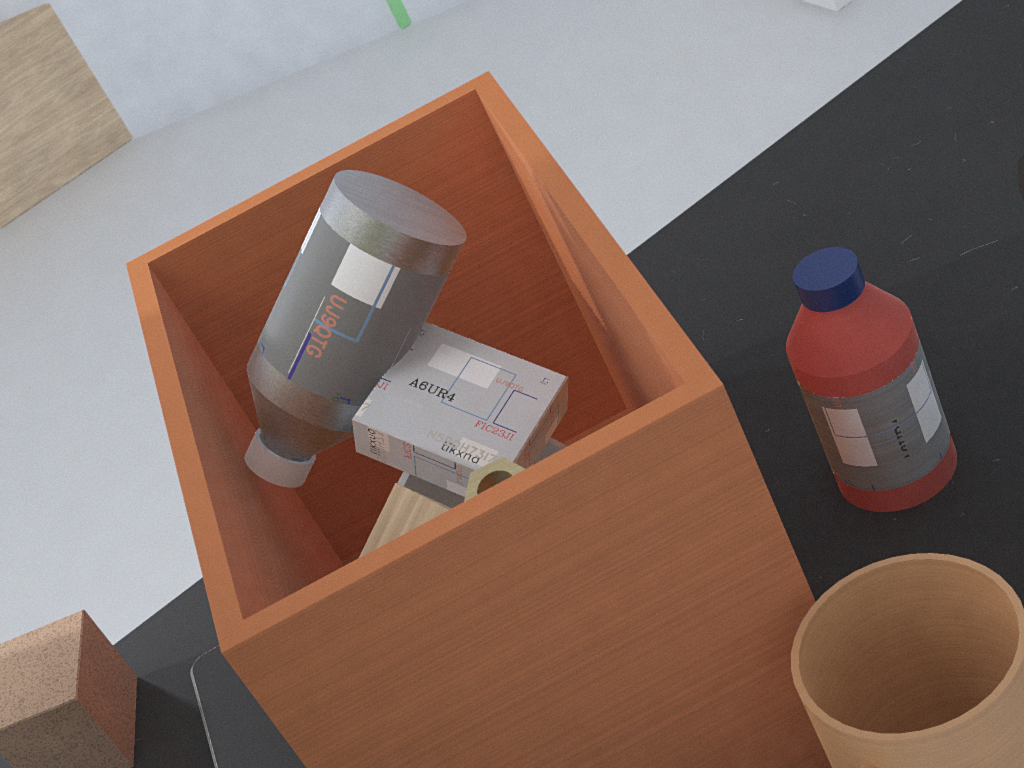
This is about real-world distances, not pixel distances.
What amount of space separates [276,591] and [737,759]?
0.201 m

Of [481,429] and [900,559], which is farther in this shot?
[481,429]

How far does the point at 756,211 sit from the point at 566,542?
0.488 meters

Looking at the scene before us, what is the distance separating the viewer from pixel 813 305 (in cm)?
80.9

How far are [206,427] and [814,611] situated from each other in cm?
27.5

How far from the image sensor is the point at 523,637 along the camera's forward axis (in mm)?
668

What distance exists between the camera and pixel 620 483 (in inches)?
25.34

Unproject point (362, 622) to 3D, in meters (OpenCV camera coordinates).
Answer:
(-0.053, 0.085, 0.642)

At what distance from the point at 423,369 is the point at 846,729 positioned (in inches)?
9.91

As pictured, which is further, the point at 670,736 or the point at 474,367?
the point at 474,367

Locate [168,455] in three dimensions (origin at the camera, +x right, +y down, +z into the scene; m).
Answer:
(-0.516, 0.107, 2.700)

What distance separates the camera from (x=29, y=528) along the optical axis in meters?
2.699

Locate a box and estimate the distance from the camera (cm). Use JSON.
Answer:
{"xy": [458, 410], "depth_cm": 77.4}

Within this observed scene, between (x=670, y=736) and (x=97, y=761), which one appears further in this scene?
(x=97, y=761)

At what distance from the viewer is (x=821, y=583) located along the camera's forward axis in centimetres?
84.9

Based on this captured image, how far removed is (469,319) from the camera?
93.6 centimetres

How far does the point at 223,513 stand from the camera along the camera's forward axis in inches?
28.08

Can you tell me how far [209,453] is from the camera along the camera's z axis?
0.755m
